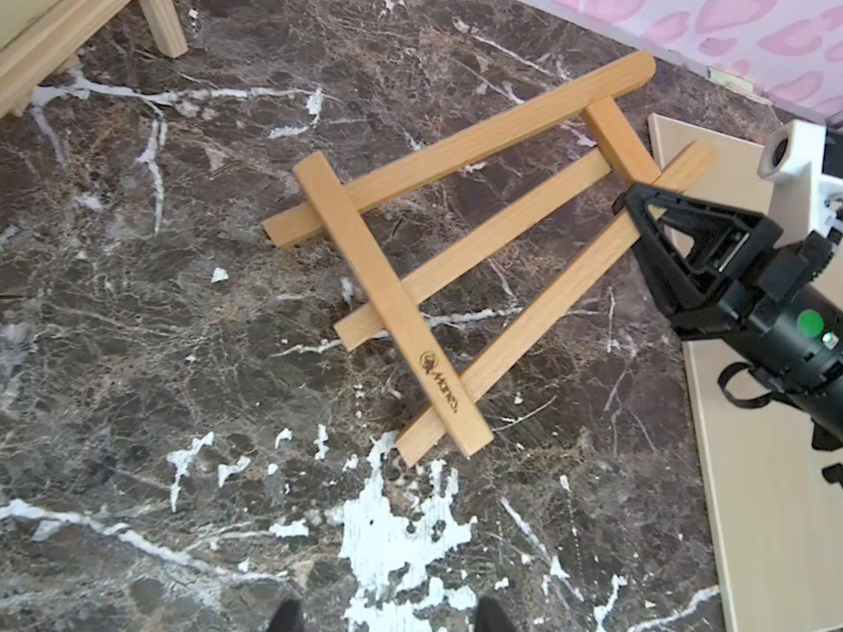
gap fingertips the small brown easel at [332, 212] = 0.250 m
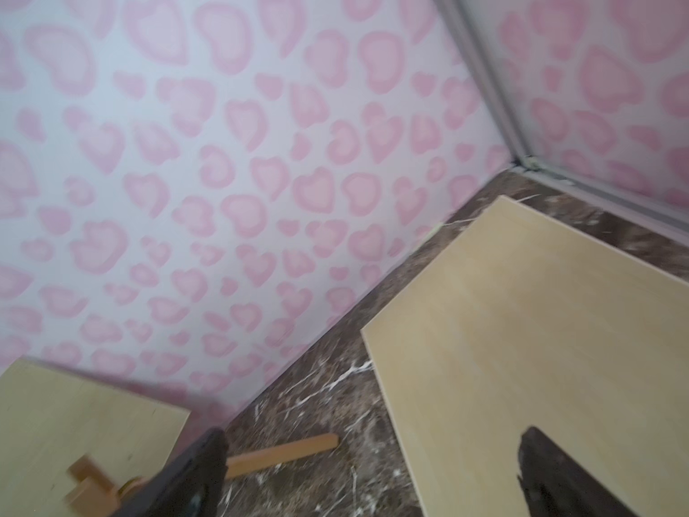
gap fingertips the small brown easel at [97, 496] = 0.268 m
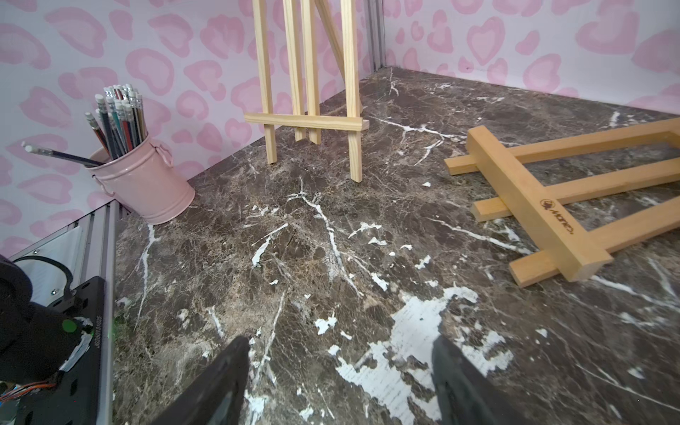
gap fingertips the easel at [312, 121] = 0.294 m
